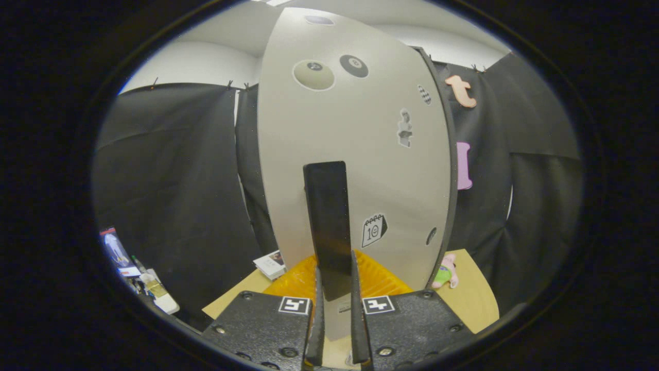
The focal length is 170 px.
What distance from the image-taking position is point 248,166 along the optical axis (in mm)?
997

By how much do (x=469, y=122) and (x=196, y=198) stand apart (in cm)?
170.2

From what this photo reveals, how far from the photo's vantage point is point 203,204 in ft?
2.61

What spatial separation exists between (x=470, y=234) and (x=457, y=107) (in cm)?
91.3

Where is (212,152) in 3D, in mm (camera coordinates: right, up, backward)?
(-780, 289, -846)

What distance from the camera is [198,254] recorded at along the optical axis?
2.368ft

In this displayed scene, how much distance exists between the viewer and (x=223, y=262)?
33.99 inches

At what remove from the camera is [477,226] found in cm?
78.4

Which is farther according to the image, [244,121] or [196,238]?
[244,121]

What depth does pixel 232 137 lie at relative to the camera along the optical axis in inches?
37.89

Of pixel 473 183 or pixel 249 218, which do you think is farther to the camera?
pixel 249 218

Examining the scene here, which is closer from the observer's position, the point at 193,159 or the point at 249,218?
the point at 193,159

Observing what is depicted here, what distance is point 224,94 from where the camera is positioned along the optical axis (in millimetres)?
828

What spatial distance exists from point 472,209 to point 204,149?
1.71 m

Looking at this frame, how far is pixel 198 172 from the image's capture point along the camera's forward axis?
770 mm

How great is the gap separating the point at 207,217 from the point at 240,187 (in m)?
0.34

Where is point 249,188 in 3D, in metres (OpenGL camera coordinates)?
(-0.565, 0.030, -1.025)
